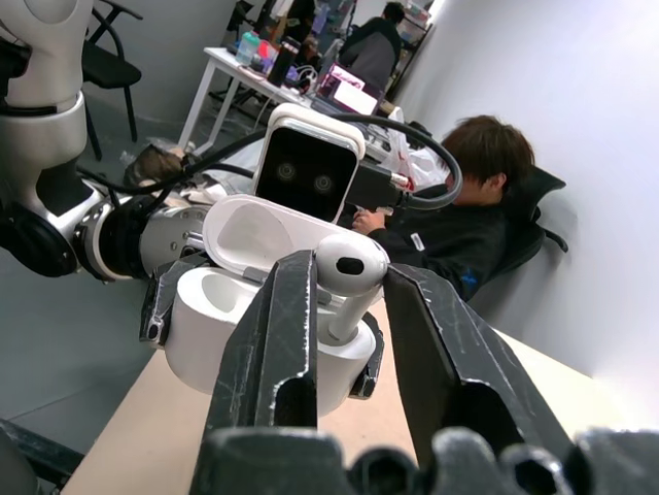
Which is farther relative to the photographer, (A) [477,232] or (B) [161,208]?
(A) [477,232]

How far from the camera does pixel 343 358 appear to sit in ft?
0.374

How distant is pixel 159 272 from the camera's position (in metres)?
0.132

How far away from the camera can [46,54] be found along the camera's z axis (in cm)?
23.6

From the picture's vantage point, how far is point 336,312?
0.116 metres

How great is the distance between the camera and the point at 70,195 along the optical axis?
308mm

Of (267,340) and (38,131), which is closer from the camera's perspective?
(267,340)

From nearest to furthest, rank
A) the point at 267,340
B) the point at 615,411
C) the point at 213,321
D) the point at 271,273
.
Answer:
the point at 267,340 → the point at 271,273 → the point at 213,321 → the point at 615,411

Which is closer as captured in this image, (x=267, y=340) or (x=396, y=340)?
(x=267, y=340)

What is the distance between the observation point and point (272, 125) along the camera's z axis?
17.2 cm

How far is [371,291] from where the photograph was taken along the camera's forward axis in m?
0.106

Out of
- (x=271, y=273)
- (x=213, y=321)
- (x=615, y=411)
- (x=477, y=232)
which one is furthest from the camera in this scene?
(x=477, y=232)

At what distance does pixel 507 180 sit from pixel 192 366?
1.072 metres

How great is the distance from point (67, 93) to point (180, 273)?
0.689ft

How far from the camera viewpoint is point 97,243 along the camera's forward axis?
31.0 cm

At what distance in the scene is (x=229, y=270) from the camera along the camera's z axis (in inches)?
5.67

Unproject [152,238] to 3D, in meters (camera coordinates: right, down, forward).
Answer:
(-0.120, -0.005, 0.285)

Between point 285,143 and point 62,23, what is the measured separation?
0.168m

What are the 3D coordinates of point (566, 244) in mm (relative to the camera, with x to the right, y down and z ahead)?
(645, -2, 1072)

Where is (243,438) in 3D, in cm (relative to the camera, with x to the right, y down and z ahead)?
(-0.9, 2.1, 4.4)

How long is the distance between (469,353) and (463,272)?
937mm

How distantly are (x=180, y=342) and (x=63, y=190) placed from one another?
25.3 centimetres
